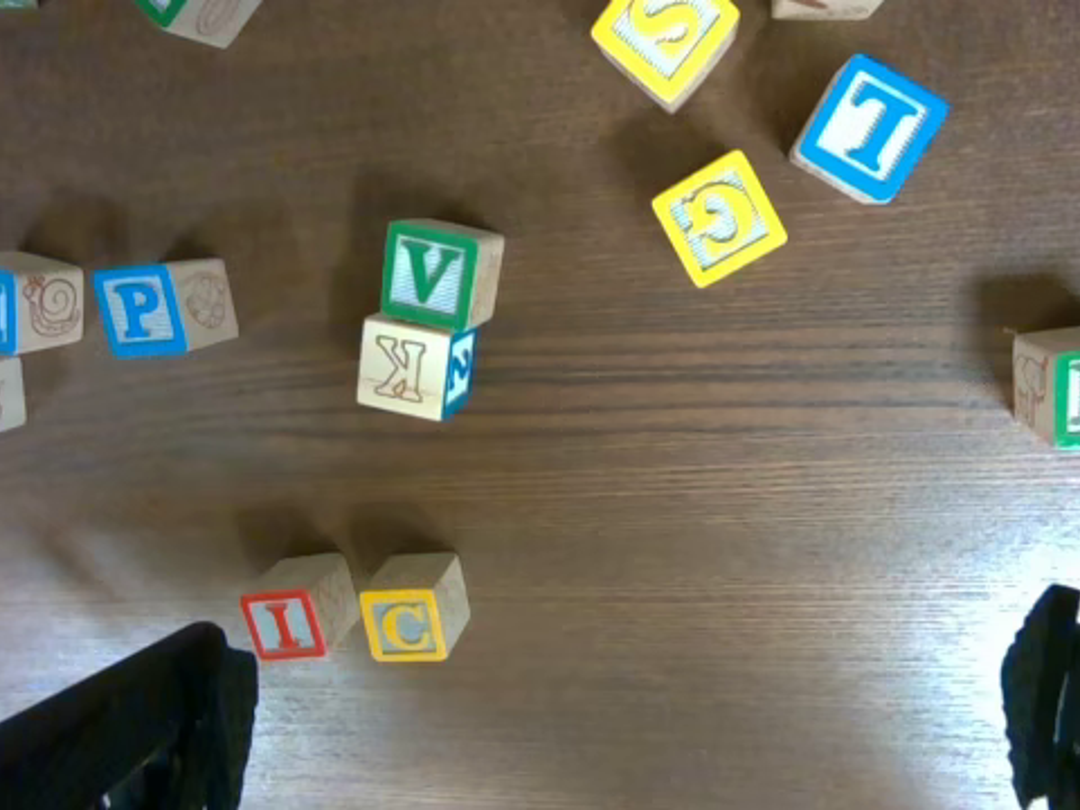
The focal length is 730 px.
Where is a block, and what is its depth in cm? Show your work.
Position in the image: (876, 122)
Opposite edges: (820, 104), (918, 160)
Apparent size = sqrt((918 - 820)**2 + (160 - 104)**2) = 113 px
True size ~ 3.1 cm
Distance = focal length * true size / apparent size = 730 * 3.1 / 113 = 20.0 cm
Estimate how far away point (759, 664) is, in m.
0.287
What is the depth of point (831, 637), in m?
0.279
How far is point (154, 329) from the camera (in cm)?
25.2
